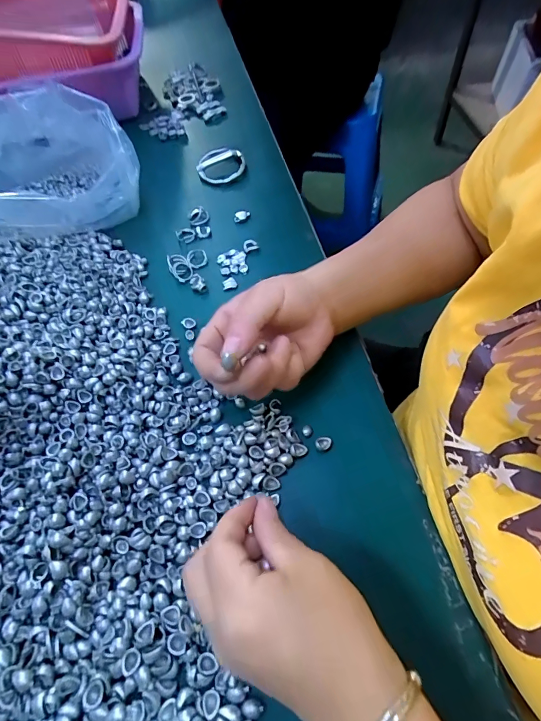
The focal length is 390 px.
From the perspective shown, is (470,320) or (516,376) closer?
(516,376)

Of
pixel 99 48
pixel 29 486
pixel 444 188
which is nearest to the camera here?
pixel 29 486

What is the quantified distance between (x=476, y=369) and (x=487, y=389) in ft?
0.042

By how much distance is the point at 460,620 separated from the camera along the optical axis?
232 mm

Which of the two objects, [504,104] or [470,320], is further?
[504,104]

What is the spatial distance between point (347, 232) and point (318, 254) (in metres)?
0.866

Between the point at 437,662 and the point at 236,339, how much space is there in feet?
0.719

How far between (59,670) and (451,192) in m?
0.444

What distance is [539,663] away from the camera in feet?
0.502

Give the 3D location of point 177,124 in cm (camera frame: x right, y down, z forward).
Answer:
(-12.7, -32.3, 52.7)

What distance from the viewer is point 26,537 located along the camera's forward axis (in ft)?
0.856

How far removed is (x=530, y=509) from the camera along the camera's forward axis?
17.5cm

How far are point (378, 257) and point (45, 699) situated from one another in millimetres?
357

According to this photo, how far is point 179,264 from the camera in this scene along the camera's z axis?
397 millimetres

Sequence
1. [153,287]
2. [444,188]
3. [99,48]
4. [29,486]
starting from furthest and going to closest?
[99,48] → [153,287] → [444,188] → [29,486]

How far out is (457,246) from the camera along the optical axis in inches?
12.88

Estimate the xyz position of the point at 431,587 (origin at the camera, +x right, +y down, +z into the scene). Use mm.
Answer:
(100, 141, 240)

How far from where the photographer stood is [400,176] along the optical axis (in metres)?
1.497

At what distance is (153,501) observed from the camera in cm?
27.7

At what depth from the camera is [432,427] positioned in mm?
243

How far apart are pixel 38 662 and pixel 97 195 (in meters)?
0.391

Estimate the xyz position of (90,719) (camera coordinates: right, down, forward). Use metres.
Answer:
(-0.101, 0.202, 0.217)

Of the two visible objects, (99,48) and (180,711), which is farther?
(99,48)
